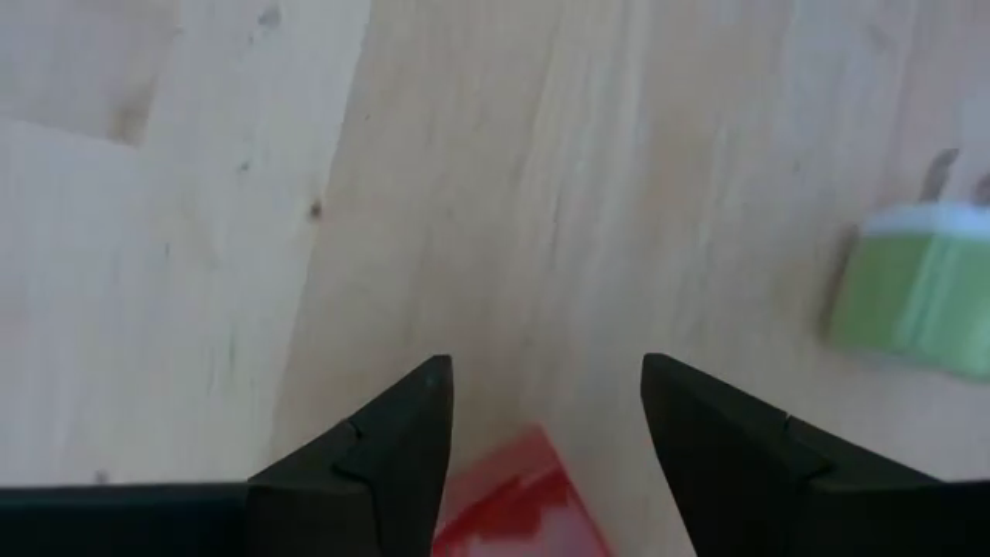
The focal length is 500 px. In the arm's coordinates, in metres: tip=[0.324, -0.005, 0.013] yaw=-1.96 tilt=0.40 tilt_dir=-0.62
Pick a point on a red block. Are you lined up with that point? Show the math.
Red block: at (511, 495)
Spot straight below the gripper: (532, 361)
Gap right in the picture ≈ -0.006 m
Gap up in the picture ≈ -0.034 m
Picture right, in the arm's axes = (cos(yaw), sin(yaw)) = (cos(-1.96), sin(-1.96)) = (-0.379, -0.925)
Picture up, in the arm's axes = (-sin(yaw), cos(yaw)) = (0.925, -0.379)
Move = gap right · picture right + gap up · picture up = -0.006 · (-0.379, -0.925) + (-0.034) · (0.925, -0.379) = (-0.029, 0.018) m
Target = tip + move = (0.324, -0.005) + (-0.029, 0.018) = (0.295, 0.013) m
Distance to move = √((-0.029)² + 0.018²) = 0.034 m
Lined up (within 0.02 m)? 0.034 ≥ 0.02, so no
